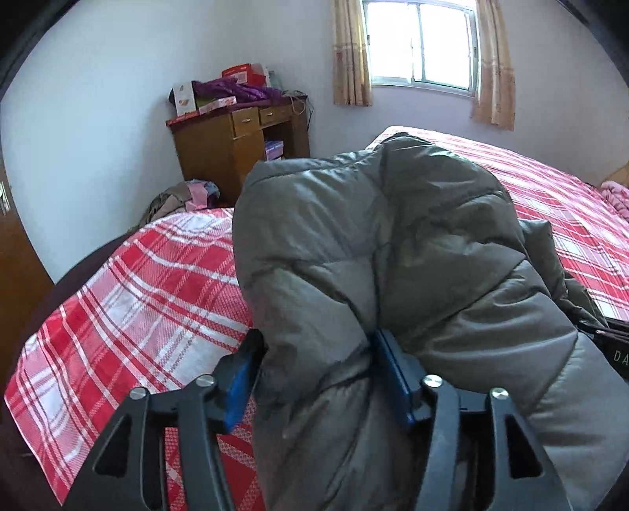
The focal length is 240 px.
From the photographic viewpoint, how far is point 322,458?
7.4 cm

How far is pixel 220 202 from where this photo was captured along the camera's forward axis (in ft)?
4.807

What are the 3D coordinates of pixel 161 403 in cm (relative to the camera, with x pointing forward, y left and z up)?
(6.1, 5.3, -4.6)

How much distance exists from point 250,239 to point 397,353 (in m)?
0.091

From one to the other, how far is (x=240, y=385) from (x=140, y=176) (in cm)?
165.3

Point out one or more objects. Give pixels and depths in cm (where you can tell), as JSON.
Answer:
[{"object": "pink blanket", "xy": [617, 193]}, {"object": "wooden desk", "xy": [236, 138], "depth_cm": 120.4}, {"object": "red plaid bed", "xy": [138, 295], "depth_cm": 22.1}, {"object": "grey puffy jacket", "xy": [393, 256], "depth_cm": 13.1}]

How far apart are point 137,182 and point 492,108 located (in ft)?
8.595

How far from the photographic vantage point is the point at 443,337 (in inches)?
3.96

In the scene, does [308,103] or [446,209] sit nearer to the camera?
[446,209]

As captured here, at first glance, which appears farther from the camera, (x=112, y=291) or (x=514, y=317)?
(x=112, y=291)

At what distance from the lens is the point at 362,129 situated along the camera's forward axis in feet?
6.170

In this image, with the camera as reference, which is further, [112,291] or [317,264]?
[112,291]

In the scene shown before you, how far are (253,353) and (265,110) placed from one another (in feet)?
5.676

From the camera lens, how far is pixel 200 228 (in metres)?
0.300

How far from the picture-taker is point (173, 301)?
208 mm

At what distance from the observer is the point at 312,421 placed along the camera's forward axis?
8.4cm

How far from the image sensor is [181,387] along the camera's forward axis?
14.2 centimetres

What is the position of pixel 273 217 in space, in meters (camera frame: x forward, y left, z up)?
(0.124, 0.023, 0.028)
